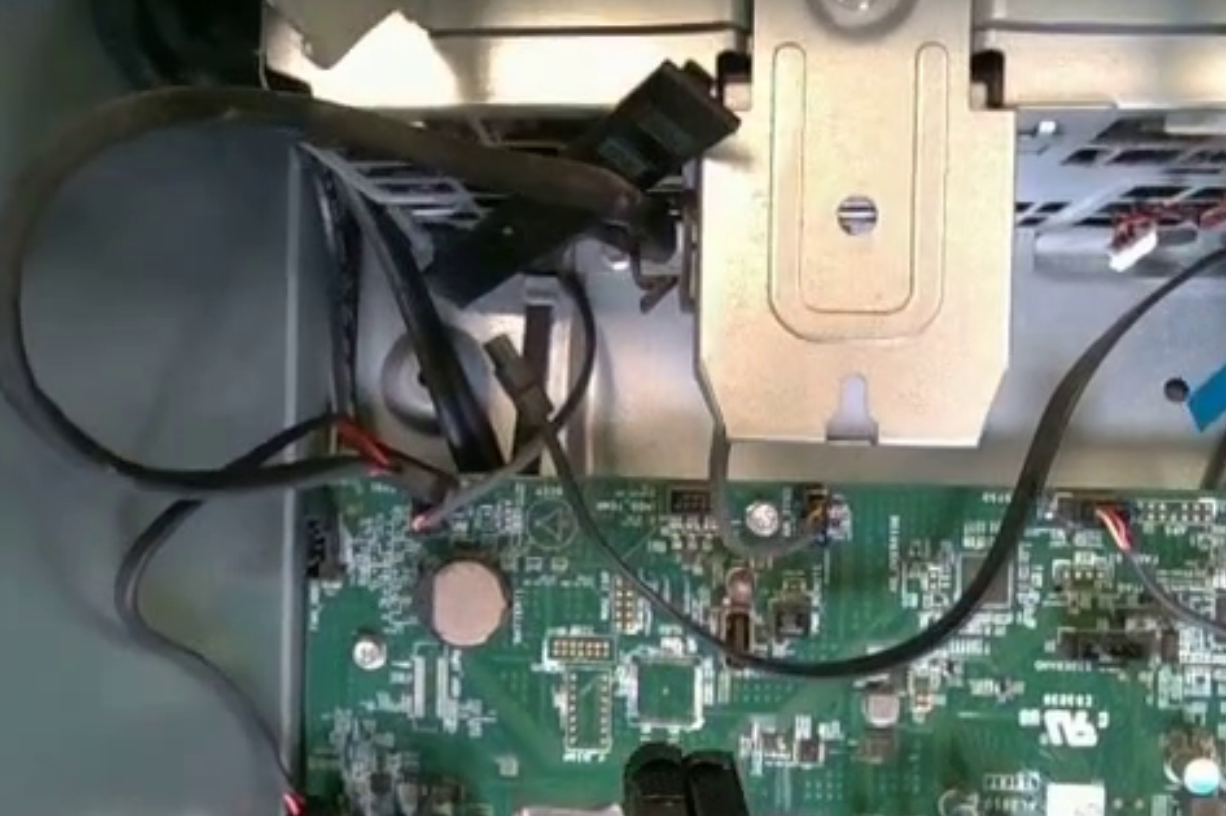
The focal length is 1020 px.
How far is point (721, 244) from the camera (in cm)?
15.9
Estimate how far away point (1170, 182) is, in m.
0.201
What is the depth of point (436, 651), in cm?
24.8
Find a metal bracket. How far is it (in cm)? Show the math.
Position in the image: (854, 270)
Edge pixels: (706, 169), (1012, 178)
Apparent size = sqrt((1012 - 706)^2 + (178 - 169)^2) = 306 px
Physical size: about 4.7 cm
Depth = focal length * physical size / apparent size = 1020 * 4.7 / 306 = 15.7 cm
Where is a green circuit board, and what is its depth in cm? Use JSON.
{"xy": [1084, 742], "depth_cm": 23.6}
